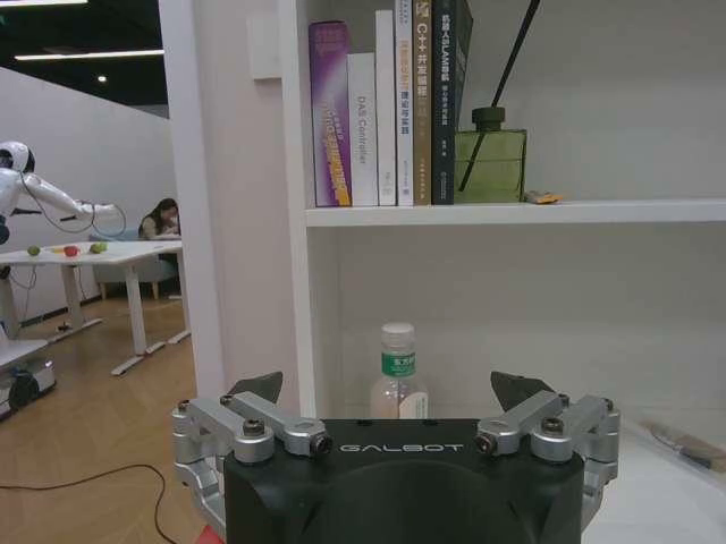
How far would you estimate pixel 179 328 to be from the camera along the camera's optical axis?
3.745 metres

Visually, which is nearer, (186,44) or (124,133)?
(186,44)

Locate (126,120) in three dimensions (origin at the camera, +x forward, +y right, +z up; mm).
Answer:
(4929, -2642, 1753)

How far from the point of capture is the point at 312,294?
50.5 centimetres

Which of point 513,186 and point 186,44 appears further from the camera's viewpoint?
point 186,44

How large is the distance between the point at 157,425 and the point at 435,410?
1.908 m

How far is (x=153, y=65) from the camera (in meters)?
5.380

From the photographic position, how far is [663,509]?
50.4cm

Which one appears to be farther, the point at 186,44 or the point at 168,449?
the point at 168,449

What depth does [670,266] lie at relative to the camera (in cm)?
68.4

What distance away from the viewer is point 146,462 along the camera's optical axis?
1.891 m

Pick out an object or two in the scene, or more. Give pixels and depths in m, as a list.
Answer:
- tea bottle (398,353): 0.521 m

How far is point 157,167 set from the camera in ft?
17.661

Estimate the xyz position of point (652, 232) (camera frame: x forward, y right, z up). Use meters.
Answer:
(0.676, 0.440, 0.069)

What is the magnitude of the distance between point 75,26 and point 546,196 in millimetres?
6401

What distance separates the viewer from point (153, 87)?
17.708 feet

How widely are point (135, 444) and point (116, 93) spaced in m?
4.943

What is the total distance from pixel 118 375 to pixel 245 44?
2705mm
